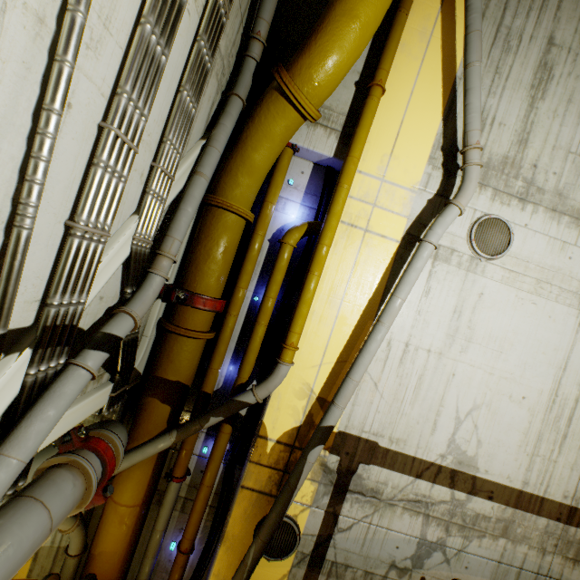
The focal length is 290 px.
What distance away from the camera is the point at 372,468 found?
17.1 feet

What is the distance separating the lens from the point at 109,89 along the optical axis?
2.36 metres

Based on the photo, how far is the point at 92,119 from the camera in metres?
2.29

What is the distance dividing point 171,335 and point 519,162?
6.86 m

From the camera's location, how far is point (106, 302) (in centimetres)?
335

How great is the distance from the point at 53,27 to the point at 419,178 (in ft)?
16.7

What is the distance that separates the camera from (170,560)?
217 inches

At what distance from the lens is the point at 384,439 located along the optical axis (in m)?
5.23

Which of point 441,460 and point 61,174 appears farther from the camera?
point 441,460

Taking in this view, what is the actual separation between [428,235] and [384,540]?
5475 mm

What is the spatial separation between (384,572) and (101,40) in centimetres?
824

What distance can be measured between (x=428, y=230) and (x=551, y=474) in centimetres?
516

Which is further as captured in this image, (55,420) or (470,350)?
(470,350)

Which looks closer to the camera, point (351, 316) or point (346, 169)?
point (346, 169)

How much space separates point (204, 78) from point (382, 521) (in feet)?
24.7

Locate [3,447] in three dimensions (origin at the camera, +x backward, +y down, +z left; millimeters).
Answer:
(-2193, 1189, 2169)

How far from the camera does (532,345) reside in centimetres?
533

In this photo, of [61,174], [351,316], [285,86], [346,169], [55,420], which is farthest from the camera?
[351,316]

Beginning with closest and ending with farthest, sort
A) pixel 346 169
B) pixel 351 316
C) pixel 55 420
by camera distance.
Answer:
pixel 55 420
pixel 346 169
pixel 351 316

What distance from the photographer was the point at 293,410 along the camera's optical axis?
5137mm

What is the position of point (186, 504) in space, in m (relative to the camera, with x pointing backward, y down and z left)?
(-5.52, 4.08, 1.97)

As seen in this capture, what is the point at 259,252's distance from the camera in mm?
5199

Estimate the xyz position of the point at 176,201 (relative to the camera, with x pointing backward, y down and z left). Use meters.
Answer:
(-4.29, -1.31, 1.68)
